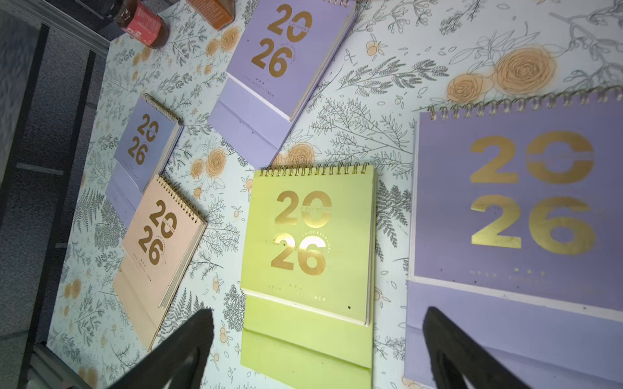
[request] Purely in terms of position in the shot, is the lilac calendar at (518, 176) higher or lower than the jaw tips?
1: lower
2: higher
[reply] 2
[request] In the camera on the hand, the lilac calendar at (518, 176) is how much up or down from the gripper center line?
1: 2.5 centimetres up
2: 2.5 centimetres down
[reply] 1
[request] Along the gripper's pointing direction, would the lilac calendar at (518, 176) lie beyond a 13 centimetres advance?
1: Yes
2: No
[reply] 2
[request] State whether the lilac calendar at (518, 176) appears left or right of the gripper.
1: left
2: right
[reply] 2
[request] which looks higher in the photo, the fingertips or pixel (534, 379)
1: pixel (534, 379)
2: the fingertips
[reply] 2
